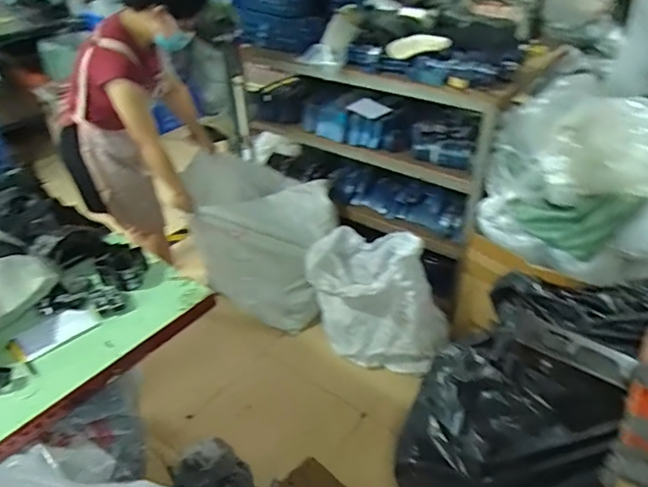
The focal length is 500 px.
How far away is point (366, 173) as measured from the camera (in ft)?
6.880

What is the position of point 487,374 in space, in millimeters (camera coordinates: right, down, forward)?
(366, 294, 1113)

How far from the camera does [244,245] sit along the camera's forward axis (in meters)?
1.877

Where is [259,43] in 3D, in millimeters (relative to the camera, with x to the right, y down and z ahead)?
(-268, -833, 2072)

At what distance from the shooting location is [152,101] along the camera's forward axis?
1.597 meters

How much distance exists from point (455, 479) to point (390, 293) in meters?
0.654

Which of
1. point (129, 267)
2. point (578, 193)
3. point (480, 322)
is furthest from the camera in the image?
point (480, 322)

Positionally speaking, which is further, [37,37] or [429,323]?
[37,37]

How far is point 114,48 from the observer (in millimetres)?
1382

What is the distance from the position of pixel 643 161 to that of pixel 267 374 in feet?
4.635

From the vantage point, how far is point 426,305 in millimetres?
1768

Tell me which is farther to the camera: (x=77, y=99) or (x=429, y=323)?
(x=429, y=323)

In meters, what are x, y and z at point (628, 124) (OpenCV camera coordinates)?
(0.838, -0.327, 1.360)

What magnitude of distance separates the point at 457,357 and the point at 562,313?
0.887ft

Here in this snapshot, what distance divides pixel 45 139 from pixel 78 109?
1.251 m

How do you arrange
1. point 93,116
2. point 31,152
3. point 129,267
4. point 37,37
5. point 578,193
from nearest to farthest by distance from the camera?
point 129,267 → point 578,193 → point 93,116 → point 37,37 → point 31,152

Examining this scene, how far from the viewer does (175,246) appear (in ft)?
8.041

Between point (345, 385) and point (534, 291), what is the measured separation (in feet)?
3.284

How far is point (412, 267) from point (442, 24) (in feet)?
2.915

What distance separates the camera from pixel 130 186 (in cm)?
166.3

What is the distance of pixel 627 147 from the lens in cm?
139.2

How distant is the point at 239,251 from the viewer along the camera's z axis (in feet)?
6.237

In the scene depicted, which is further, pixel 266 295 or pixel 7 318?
pixel 266 295
